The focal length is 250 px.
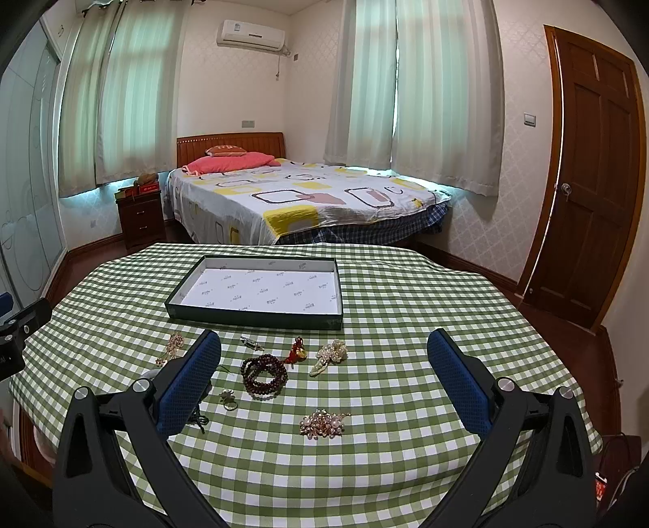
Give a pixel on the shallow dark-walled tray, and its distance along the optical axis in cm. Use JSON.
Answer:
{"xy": [260, 319], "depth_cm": 40.3}

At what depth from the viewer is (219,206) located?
104.9 centimetres

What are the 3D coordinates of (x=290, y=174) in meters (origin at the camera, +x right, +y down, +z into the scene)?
(-0.255, -0.653, 1.771)

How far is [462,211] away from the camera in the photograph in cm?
160.8

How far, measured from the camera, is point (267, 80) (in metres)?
2.455

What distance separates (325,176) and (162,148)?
172.7 cm

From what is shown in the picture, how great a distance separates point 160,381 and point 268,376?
284 mm

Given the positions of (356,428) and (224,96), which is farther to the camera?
(224,96)

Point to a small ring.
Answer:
[228, 398]

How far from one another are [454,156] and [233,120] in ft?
7.754

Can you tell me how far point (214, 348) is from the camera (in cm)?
9.8

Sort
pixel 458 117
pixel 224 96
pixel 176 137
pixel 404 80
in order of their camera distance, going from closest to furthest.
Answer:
1. pixel 458 117
2. pixel 404 80
3. pixel 176 137
4. pixel 224 96

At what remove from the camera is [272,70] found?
243.2cm

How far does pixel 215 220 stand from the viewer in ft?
3.591

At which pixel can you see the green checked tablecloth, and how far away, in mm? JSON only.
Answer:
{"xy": [406, 366], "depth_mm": 347}

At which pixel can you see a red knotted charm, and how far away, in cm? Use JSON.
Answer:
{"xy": [298, 351], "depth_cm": 35.4}

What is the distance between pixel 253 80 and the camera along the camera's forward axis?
7.695 ft

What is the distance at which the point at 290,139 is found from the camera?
9.247 ft

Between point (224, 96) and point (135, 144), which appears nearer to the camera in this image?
point (135, 144)

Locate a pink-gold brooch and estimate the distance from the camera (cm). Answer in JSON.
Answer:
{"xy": [325, 423], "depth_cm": 26.0}

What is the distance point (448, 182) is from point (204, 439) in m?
1.855

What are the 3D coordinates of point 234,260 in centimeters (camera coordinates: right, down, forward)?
(-22.0, -0.5, 58.1)
